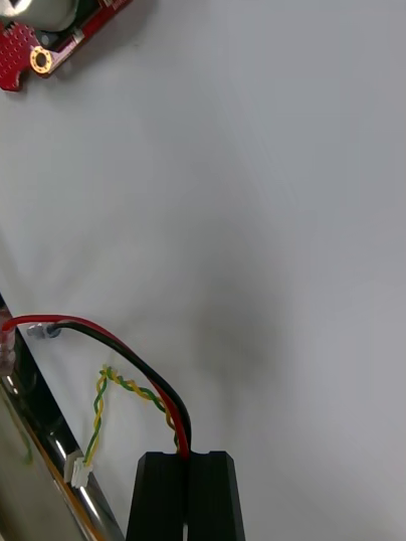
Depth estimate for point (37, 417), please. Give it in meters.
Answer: 0.128 meters or so.
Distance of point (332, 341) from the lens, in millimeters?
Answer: Roughly 113 millimeters.
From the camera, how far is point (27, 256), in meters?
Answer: It's about 0.118 meters away.
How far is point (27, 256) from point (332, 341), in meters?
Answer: I get 0.093 meters.
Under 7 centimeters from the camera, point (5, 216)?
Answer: no
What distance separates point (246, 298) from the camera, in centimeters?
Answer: 11.3 centimeters from the camera.
